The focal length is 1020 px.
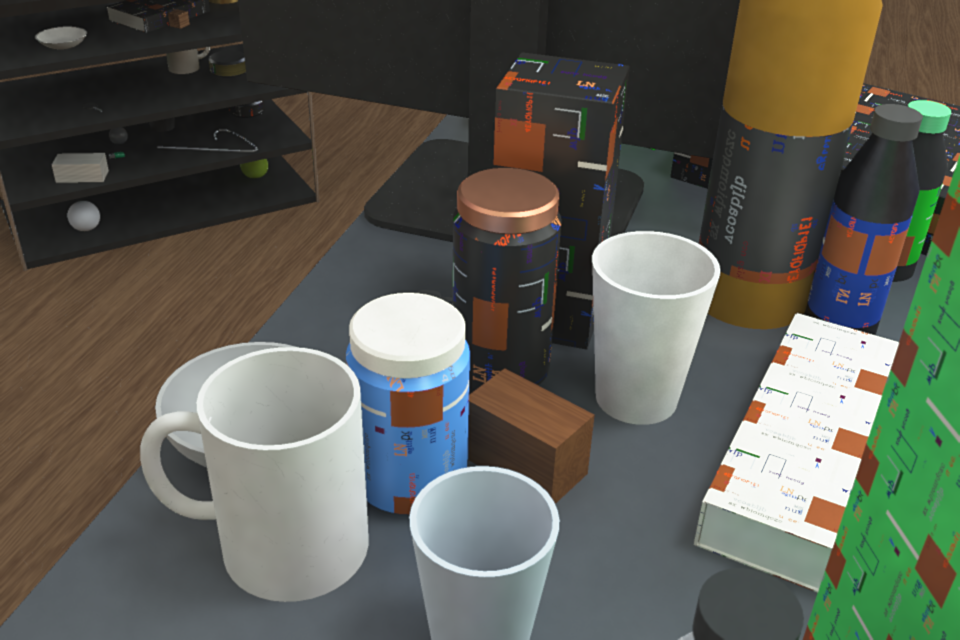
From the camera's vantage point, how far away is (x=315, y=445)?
48.3 cm

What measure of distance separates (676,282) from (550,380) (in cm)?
11.0

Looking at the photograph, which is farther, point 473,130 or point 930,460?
point 473,130

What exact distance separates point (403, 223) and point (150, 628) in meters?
0.420

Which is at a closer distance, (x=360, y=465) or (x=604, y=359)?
(x=360, y=465)

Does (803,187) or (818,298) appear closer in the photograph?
(803,187)

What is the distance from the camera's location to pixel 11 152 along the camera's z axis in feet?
7.414

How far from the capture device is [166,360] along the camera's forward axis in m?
1.909

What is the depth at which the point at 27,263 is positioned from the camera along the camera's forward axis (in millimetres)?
2148

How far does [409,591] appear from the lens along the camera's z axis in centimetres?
54.5

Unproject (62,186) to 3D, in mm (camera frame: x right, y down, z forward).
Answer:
(-878, -281, 2136)

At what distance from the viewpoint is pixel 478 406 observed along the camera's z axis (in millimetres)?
600

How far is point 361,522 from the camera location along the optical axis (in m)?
0.546

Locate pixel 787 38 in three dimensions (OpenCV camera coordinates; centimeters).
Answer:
(19.2, -17.5, 63.3)

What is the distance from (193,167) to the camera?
2224 mm

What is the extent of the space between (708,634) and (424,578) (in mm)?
200

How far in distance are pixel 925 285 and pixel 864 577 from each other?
4.94 inches
